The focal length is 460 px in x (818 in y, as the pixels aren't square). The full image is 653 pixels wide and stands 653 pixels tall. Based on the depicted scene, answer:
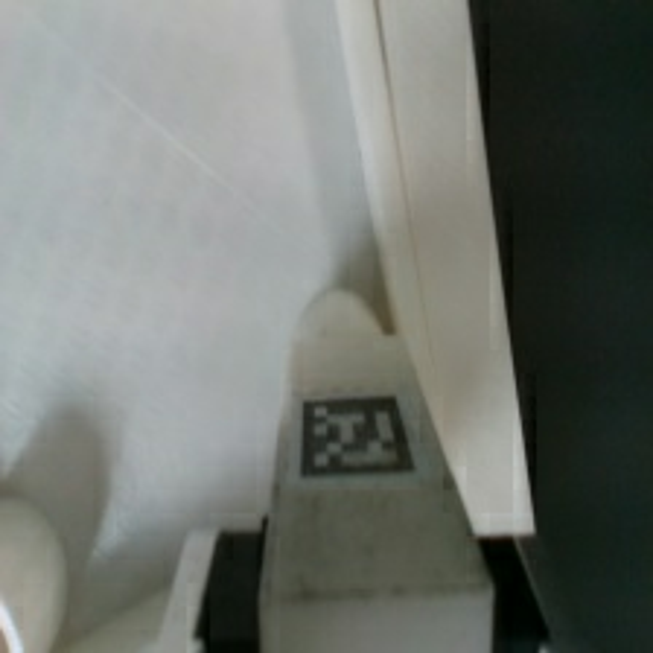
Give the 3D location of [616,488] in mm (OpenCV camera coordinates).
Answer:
(99, 33, 161)

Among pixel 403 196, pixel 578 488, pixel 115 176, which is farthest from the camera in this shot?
pixel 578 488

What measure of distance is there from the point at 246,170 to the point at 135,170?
0.032 meters

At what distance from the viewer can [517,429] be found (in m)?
0.126

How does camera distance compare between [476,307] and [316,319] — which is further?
[316,319]

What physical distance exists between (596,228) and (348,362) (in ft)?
0.310

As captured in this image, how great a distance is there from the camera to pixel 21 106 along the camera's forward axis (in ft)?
0.434

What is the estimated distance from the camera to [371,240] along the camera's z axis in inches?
5.62

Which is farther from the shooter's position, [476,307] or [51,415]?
[51,415]

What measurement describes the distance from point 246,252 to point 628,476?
5.42 inches

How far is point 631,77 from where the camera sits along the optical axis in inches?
5.59

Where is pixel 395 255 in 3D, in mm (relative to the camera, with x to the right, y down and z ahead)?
(16, -10, 118)

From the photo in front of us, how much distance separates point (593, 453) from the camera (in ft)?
0.521

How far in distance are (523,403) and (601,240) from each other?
0.038m

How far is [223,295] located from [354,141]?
1.90 inches

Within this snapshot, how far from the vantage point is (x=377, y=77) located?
112mm

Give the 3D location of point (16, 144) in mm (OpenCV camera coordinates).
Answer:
(-91, -29, 133)

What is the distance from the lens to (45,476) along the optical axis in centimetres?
14.8

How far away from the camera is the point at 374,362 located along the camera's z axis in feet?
0.342

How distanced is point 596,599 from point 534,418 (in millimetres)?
48

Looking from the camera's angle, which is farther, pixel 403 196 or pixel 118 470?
pixel 118 470

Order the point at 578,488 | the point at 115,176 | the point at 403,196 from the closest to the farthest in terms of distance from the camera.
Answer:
the point at 403,196
the point at 115,176
the point at 578,488

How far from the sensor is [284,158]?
0.452 feet
